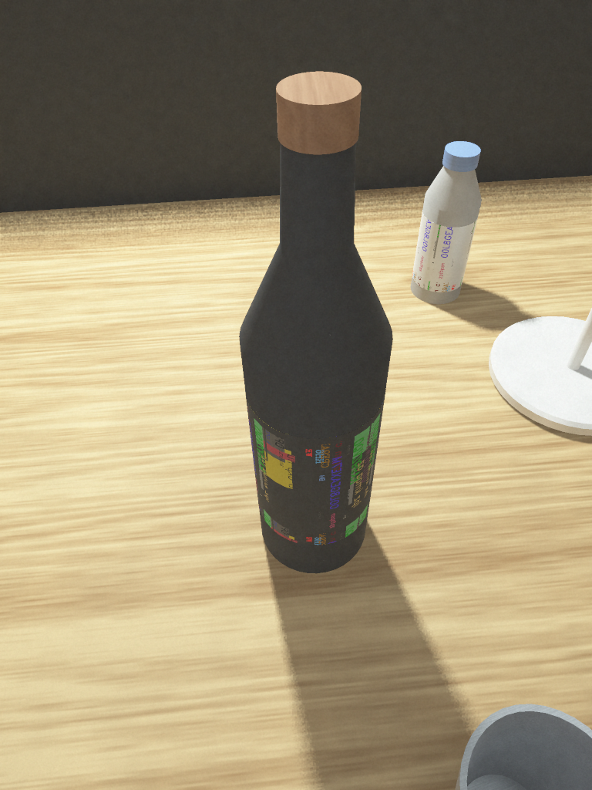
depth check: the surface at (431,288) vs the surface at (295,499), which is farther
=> The surface at (431,288)
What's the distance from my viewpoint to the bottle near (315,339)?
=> 0.256 m
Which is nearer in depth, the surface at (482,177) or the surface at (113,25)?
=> The surface at (113,25)
